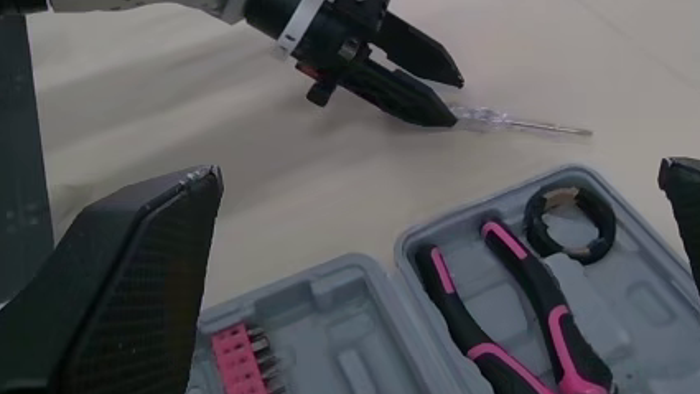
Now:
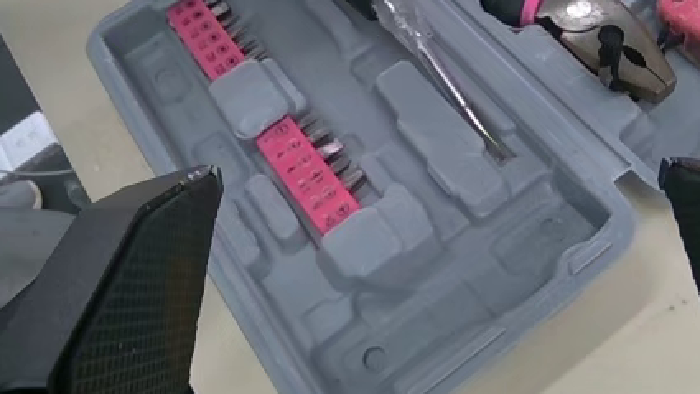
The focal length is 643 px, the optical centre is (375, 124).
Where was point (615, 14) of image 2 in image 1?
out of view
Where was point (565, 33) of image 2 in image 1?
out of view
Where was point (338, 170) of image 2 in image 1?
out of view
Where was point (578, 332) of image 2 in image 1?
out of view
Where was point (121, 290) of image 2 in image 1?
on the gripper
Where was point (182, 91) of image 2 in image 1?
out of view
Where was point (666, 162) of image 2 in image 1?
on the gripper
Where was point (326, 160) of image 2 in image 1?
out of view
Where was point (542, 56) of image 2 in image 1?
out of view
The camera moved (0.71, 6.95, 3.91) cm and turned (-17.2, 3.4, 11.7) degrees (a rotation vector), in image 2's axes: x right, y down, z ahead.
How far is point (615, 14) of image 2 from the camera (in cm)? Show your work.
Same point in image 1: out of view, so can't triangulate
Depth: about 23.8 cm
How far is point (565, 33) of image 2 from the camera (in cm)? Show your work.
Same point in image 1: out of view, so can't triangulate
Depth: about 23.8 cm
